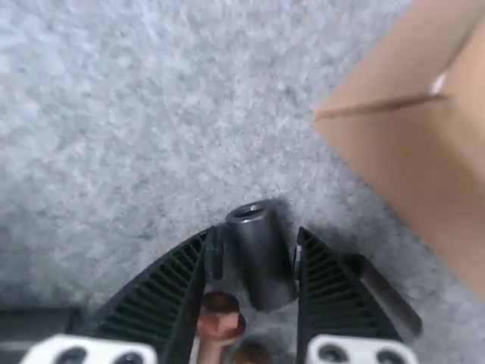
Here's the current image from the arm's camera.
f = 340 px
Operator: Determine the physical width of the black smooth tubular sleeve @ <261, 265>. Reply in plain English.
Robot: I'd estimate 0.018 m.
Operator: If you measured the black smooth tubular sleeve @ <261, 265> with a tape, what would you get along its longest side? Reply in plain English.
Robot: 0.037 m or so.
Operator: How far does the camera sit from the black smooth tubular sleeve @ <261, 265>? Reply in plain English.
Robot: I'd estimate 0.113 m.
